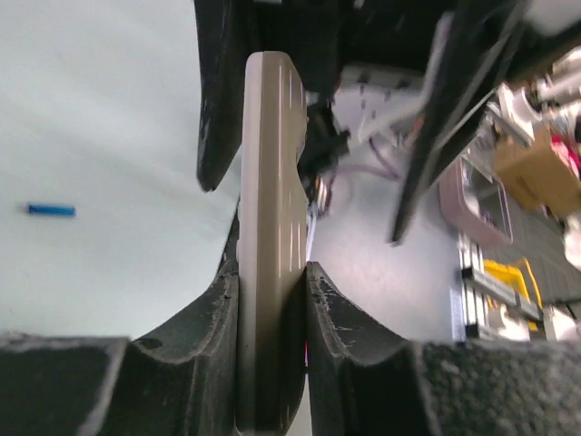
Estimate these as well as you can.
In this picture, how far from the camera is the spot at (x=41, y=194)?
approx. 40.0 centimetres

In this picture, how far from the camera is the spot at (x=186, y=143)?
approx. 53.4 centimetres

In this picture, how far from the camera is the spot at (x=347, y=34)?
approx. 19.2 centimetres

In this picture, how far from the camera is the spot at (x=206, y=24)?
approx. 16.6 centimetres

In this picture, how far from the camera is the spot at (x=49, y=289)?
approx. 37.2 centimetres

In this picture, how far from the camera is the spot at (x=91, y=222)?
approx. 41.9 centimetres

